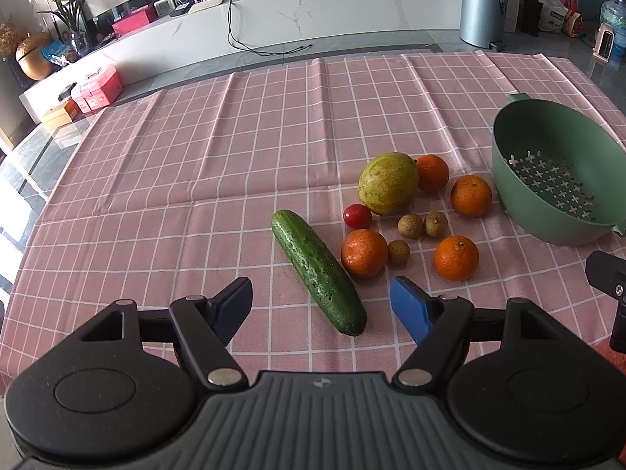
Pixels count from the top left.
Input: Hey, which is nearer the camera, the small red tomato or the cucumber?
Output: The cucumber.
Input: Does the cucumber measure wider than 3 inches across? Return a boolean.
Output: False
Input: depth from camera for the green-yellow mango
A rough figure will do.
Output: Approx. 12 inches.
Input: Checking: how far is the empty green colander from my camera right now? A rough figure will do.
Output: Approx. 13 inches.
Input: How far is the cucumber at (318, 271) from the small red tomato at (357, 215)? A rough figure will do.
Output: Approx. 3 inches.
